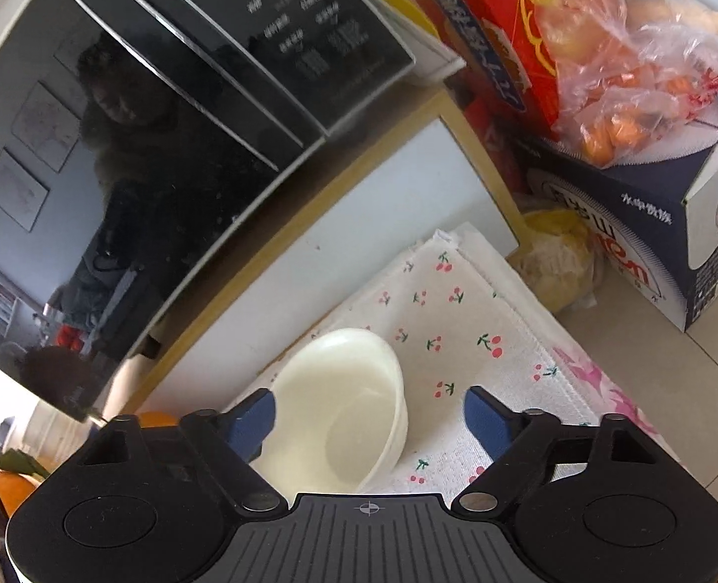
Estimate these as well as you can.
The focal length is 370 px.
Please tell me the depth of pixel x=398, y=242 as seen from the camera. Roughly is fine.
~31cm
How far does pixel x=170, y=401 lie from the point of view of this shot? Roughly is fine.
~35cm
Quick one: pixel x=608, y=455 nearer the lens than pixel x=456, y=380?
yes
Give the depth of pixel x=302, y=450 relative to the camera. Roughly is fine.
~22cm
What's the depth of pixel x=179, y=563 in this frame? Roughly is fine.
~4cm
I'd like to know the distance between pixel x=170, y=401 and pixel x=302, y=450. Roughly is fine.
~21cm
